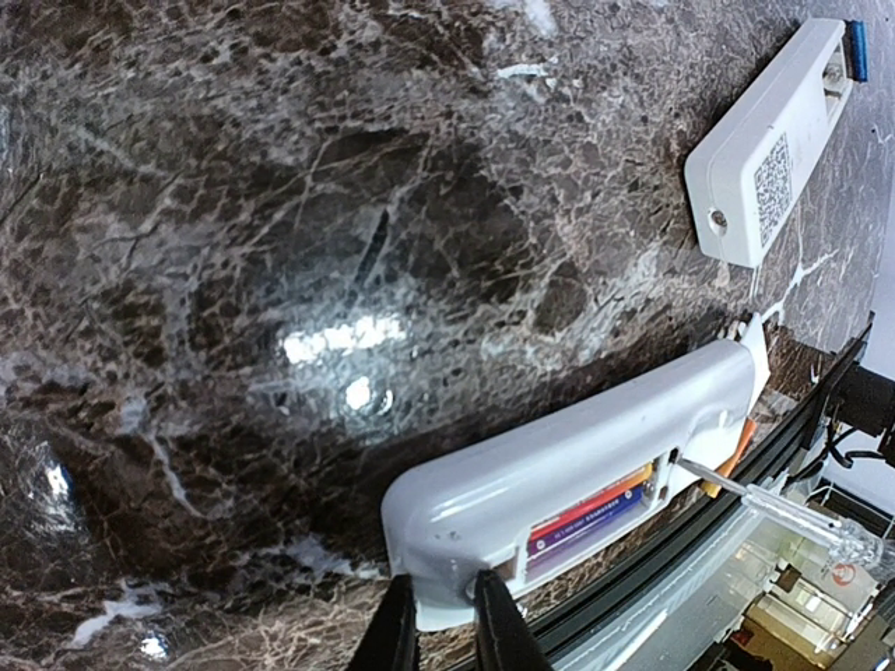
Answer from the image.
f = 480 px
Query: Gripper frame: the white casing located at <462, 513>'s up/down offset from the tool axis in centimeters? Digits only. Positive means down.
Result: -1.9
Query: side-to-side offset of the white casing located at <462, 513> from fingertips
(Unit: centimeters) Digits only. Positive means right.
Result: 0.3
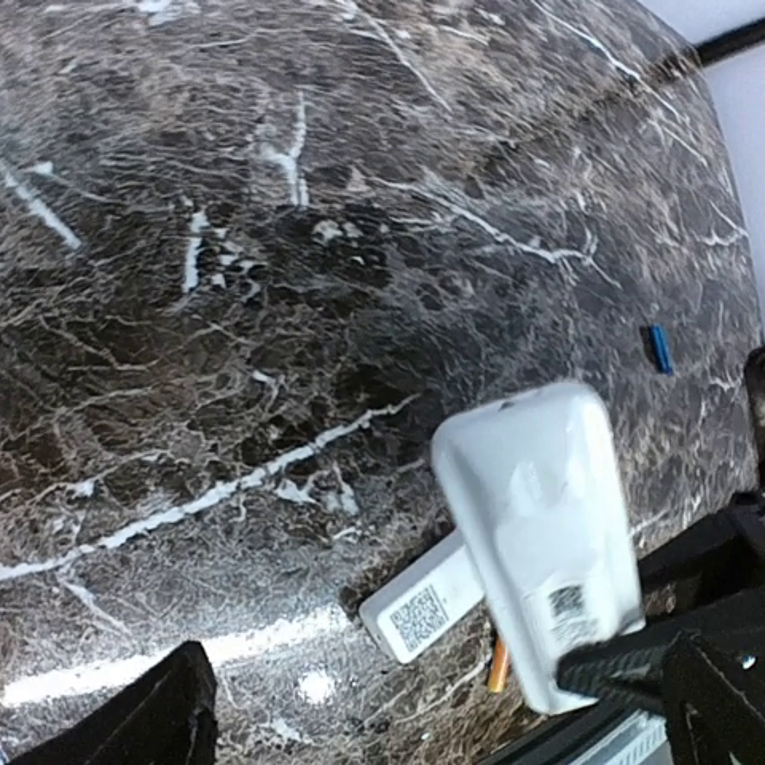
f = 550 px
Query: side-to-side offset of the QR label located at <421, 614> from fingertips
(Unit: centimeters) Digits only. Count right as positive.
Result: -0.6
